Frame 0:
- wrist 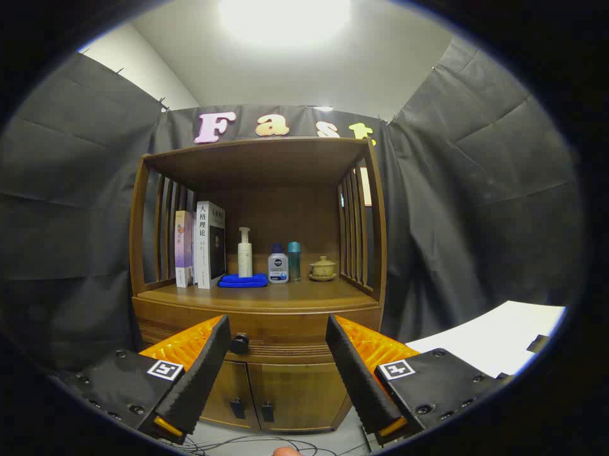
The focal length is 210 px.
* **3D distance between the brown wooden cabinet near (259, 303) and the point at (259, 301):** 15 millimeters
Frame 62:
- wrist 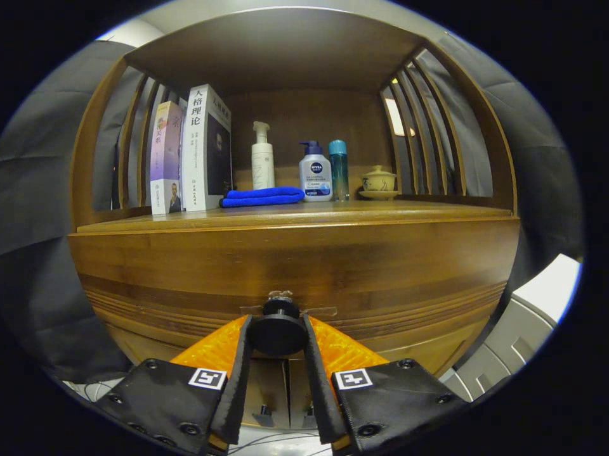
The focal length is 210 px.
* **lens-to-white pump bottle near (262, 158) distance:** 381 millimeters
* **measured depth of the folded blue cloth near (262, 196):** 335 millimeters
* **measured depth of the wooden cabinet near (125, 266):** 140 millimeters
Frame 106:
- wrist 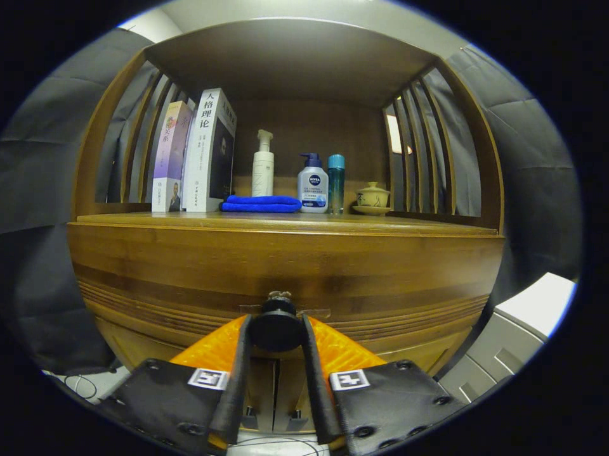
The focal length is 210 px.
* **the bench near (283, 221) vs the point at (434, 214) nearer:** the bench near (283, 221)
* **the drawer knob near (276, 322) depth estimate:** 119 millimeters
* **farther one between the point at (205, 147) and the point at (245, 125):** the point at (245, 125)
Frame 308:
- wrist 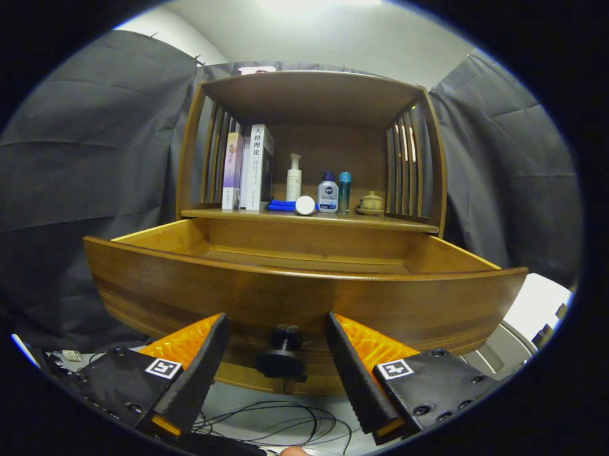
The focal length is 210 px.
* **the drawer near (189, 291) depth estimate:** 138 millimeters
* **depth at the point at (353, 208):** 721 millimeters
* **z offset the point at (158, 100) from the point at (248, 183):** 205 millimeters
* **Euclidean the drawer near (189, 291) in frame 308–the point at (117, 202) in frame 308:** 861 millimeters
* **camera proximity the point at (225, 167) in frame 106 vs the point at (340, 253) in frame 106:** the point at (340, 253) in frame 106
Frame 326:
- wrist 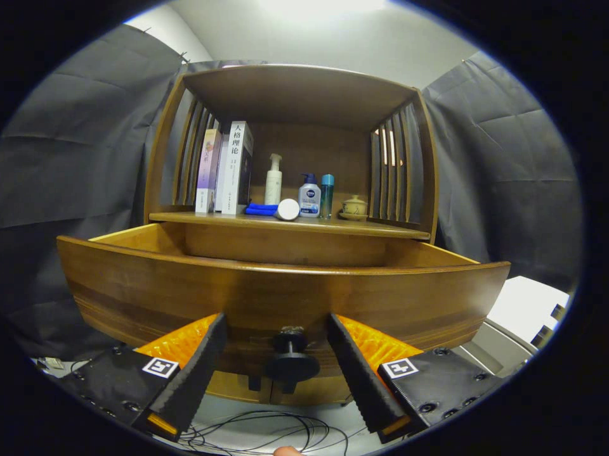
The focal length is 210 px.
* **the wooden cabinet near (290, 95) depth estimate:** 455 millimeters
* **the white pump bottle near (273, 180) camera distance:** 568 millimeters
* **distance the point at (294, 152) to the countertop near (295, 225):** 445 millimeters
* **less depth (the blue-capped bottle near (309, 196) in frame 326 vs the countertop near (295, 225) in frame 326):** the countertop
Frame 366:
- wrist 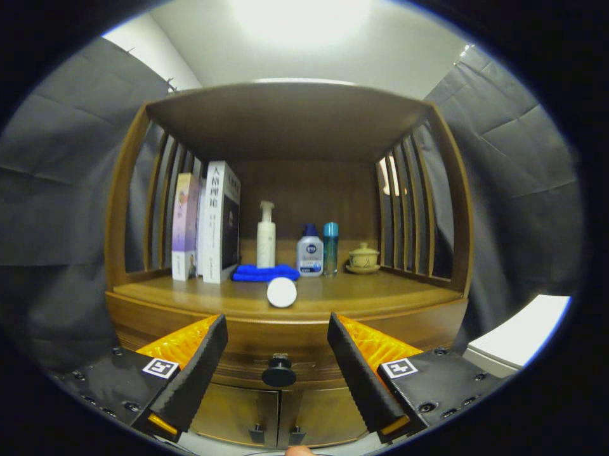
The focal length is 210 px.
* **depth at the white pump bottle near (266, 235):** 476 millimeters
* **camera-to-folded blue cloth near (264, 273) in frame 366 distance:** 404 millimeters
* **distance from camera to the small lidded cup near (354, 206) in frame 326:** 605 millimeters
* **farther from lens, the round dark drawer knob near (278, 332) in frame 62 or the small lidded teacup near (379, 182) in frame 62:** the small lidded teacup
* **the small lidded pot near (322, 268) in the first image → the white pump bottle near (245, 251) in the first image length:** 246 millimeters
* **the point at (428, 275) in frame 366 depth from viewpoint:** 349 millimeters
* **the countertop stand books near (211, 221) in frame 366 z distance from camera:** 367 millimeters
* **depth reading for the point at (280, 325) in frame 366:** 205 millimeters
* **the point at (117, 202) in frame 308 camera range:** 606 millimeters
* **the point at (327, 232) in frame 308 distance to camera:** 467 millimeters
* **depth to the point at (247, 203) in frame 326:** 603 millimeters
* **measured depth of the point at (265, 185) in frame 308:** 578 millimeters
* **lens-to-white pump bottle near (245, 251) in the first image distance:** 618 millimeters
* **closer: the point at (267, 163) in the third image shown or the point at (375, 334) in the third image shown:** the point at (375, 334) in the third image shown
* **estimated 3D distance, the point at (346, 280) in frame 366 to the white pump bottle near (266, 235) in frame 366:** 214 millimeters
